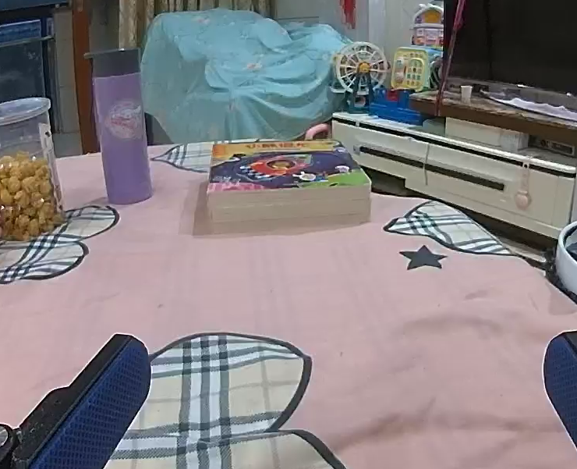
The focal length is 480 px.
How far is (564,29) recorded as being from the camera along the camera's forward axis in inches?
51.67

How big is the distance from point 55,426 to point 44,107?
0.509m

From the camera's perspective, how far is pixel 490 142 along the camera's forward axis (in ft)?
5.058

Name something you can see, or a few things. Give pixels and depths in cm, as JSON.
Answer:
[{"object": "pink bed", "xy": [366, 310], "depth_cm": 36.6}]

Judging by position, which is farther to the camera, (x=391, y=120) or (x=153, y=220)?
(x=391, y=120)

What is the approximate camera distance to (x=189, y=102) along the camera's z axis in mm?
2168

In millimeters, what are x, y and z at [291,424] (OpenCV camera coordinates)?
(0, 107, 258)

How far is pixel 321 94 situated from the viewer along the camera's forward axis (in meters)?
2.089

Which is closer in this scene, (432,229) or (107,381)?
(107,381)

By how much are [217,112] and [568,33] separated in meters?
1.432

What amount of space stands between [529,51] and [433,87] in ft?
1.498

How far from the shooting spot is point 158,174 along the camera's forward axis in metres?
0.699

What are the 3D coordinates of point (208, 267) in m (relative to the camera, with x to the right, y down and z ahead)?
(-0.073, 0.030, 0.435)

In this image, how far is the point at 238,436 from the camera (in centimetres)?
25.0

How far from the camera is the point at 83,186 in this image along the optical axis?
25.82 inches

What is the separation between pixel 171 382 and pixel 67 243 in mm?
267

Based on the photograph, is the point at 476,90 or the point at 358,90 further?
the point at 358,90

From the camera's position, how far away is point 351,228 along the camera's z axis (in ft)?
1.645
